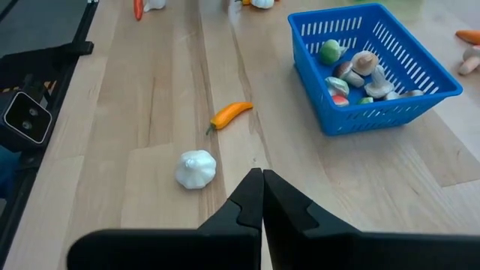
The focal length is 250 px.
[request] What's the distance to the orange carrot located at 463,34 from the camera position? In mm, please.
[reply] That's 326 millimetres.
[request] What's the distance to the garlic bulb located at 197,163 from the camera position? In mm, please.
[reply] That's 209 millimetres.
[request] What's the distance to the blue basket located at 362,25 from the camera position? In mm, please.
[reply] That's 297 millimetres.
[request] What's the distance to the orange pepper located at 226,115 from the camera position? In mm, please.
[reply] That's 257 millimetres.
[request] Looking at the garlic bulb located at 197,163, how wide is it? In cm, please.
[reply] I'd put it at 3.4 centimetres.
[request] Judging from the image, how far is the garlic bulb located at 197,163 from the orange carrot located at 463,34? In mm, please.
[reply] They're about 390 millimetres apart.
